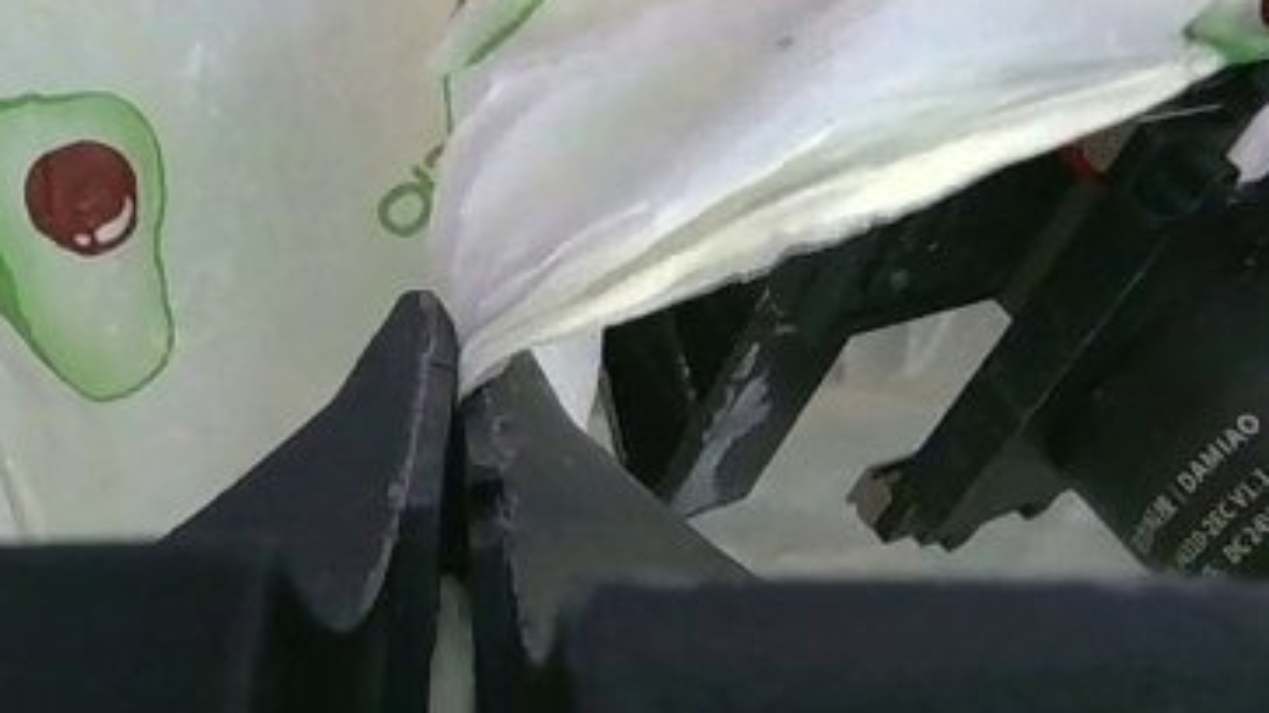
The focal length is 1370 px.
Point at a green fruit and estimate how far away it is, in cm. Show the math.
Location: (29, 148)
Edges: (52, 98), (68, 384)
Size in pixels = √((68 - 52)² + (384 - 98)²) = 286 px
Real size ≈ 6.6 cm
Depth = focal length × real size / size in pixels = 1370 × 6.6 / 286 = 31.6 cm
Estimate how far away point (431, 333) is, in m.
0.137
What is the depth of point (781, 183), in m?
0.150
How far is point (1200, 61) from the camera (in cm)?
16.1
